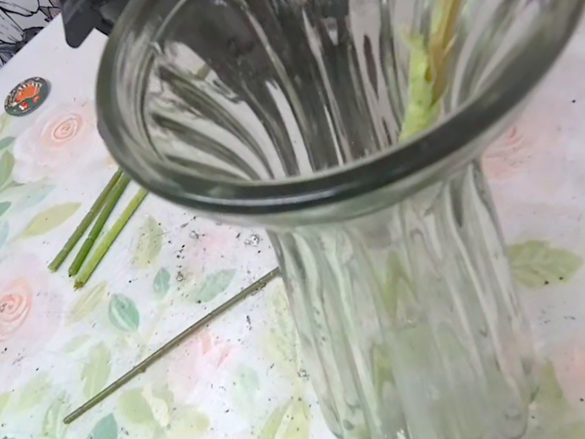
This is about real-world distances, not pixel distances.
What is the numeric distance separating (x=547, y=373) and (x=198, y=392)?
0.629ft

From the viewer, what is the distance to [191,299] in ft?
1.150

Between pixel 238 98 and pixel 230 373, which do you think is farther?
pixel 230 373

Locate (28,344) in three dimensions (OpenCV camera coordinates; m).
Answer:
(-0.190, 0.085, 0.374)

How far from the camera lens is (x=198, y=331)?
334mm

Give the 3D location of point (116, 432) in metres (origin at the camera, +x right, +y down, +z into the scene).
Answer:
(-0.107, 0.122, 0.314)

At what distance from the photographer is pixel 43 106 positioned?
1.773ft

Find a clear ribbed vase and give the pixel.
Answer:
(398, 340)

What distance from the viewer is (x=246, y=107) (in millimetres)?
144

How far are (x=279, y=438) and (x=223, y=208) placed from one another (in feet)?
0.740

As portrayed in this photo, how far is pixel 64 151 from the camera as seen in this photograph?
487 millimetres

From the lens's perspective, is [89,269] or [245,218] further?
[89,269]

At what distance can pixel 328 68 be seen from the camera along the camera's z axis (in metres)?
0.151

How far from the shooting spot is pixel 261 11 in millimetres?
143

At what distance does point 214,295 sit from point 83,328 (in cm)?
10.0

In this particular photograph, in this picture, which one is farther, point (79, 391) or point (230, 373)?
point (79, 391)

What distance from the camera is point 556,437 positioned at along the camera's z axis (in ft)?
0.789

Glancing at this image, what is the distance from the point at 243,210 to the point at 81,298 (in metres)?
0.336
